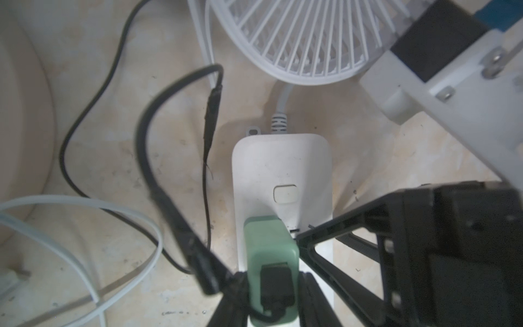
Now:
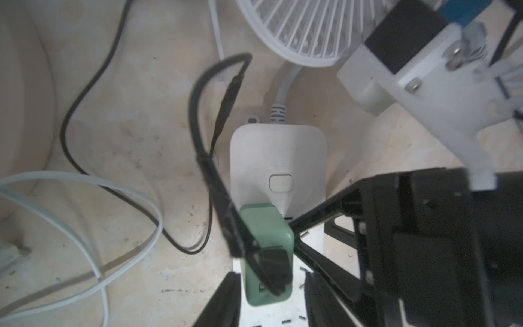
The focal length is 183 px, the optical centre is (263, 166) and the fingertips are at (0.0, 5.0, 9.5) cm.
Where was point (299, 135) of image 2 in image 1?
[302, 144]
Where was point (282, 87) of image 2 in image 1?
[282, 98]
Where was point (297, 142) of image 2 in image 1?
[300, 152]
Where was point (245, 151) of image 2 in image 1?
[248, 163]
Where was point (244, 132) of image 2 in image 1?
[245, 144]
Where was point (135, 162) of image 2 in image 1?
[135, 180]
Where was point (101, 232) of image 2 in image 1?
[100, 254]
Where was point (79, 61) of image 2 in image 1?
[79, 83]
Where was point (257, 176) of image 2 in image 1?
[260, 188]
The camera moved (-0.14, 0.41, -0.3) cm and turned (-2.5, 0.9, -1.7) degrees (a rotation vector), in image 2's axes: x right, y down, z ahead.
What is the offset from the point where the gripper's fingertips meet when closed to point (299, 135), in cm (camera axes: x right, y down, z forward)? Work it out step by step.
In image 1: (302, 144)
Lens distortion: small
With the camera's turn undone = (302, 144) rotated by (2.5, -0.9, 1.7) degrees = (300, 137)
Disparity in y = 137 - 135 = 2 px, too small to triangulate
Estimated depth ≈ 12.4 cm
Right of the camera = (x - centre x) × depth / focal length = (299 - 263) × 12.4 / 183 = 2.4 cm
Down from the camera = (y - centre y) × depth / focal length = (135 - 166) × 12.4 / 183 = -2.1 cm
From the fingertips = (right, down, depth) - fingertips = (2.4, -2.1, 12.4) - (0.0, 5.0, 9.5) = (2.4, -7.1, 2.9) cm
Between the fingers? no
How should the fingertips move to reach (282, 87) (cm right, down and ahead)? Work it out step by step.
In image 1: (282, 98)
Lens distortion: small
With the camera's turn undone = (282, 98) rotated by (2.5, -0.9, 1.7) degrees = (282, 89)
Disparity in y = 89 - 87 = 2 px, too small to triangulate
Estimated depth ≈ 14.1 cm
Right of the camera ≈ 1.5 cm
Down from the camera ≈ -5.6 cm
From the fingertips = (right, down, depth) - fingertips = (1.5, -5.6, 14.1) - (0.0, 5.0, 9.5) = (1.5, -10.6, 4.6) cm
Between the fingers? no
